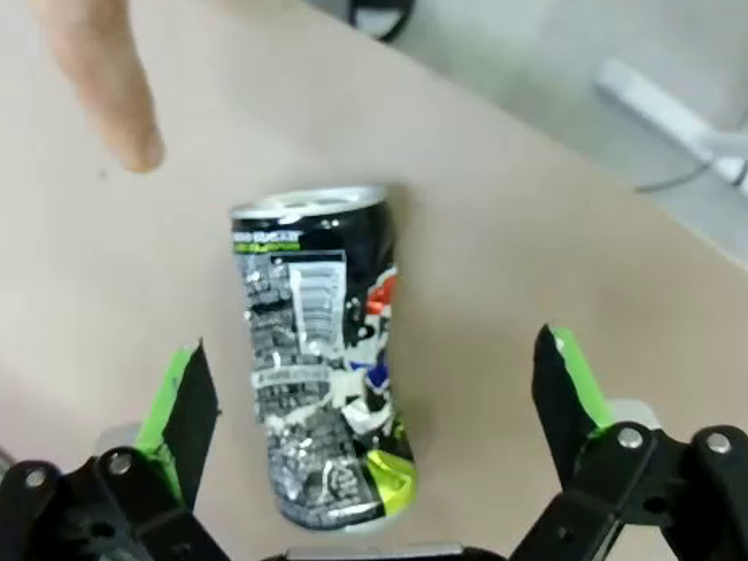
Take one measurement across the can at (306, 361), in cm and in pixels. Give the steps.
Physical size: about 4.2 cm
Endpoints: (252, 366), (385, 354)
Size in pixels = sqrt((385 - 252)^2 + (366 - 354)^2) = 134 px
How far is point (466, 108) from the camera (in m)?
0.198
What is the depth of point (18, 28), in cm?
22.9
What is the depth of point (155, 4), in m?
0.215
